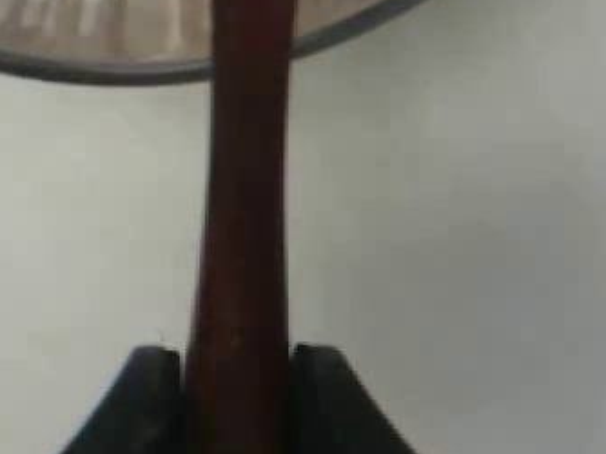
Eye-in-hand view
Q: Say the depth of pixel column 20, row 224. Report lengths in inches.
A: 8.5 inches.
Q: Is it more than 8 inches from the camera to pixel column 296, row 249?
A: Yes.
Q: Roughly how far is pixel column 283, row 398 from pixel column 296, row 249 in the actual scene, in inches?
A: 5.9 inches.
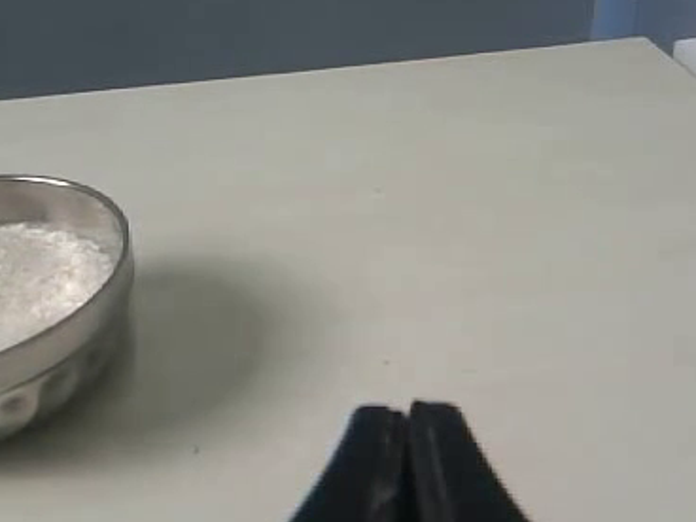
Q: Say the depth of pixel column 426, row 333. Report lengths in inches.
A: 17.0 inches.
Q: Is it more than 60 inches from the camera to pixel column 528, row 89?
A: No.
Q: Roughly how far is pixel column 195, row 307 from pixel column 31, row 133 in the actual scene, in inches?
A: 9.4 inches.
